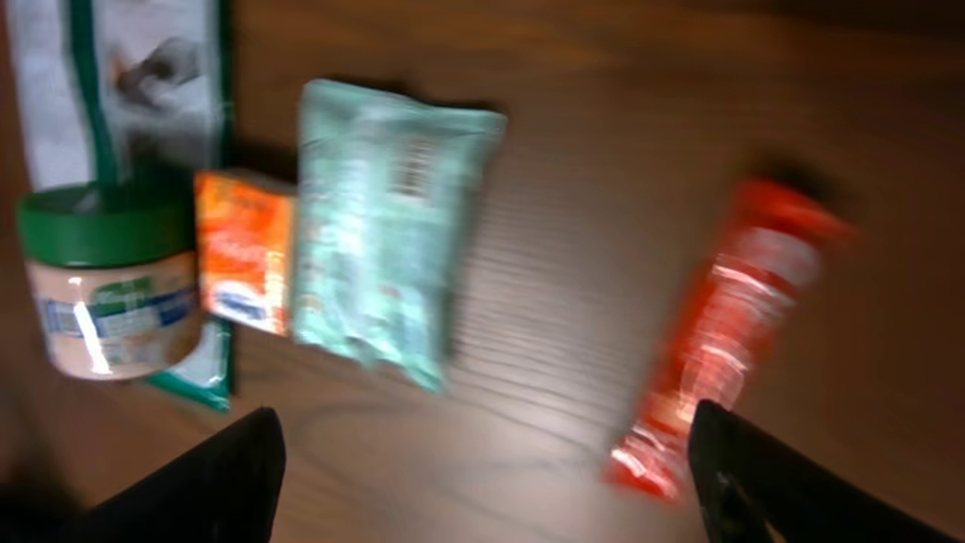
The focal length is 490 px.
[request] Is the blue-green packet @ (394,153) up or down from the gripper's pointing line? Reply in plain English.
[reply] Move up.
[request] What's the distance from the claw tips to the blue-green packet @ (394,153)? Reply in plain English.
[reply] Approximately 14.3 centimetres.
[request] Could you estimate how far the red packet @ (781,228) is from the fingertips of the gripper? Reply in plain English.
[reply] The gap is 14.6 centimetres.
